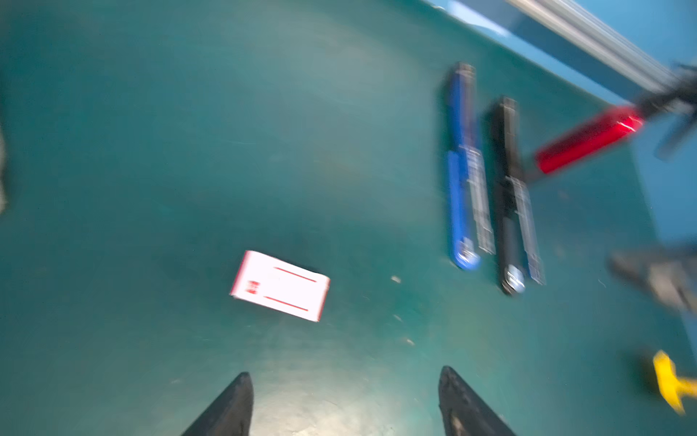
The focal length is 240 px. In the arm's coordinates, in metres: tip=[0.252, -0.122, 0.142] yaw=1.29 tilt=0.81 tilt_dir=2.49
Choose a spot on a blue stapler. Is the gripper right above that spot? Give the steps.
Blue stapler: at (468, 196)
Where the gripper would land: (287, 338)
Offset right in the image ≈ 0.216 m
Offset up in the image ≈ 0.151 m
Image right, in the arm's axes = (cos(yaw), sin(yaw)) = (cos(1.29), sin(1.29)) = (0.277, 0.961)
Image up, in the arm's axes = (-sin(yaw), cos(yaw)) = (-0.961, 0.277)
Move = offset right * image right + offset up * image up = 0.216 * (0.277, 0.961) + 0.151 * (-0.961, 0.277) = (-0.085, 0.249) m
Target = tip + move = (0.252, -0.122) + (-0.085, 0.249) = (0.167, 0.127) m
Length of the move = sqrt((-0.085)^2 + 0.249^2) = 0.263 m
Lined up (within 0.02 m)? 0.263 >= 0.02, so no
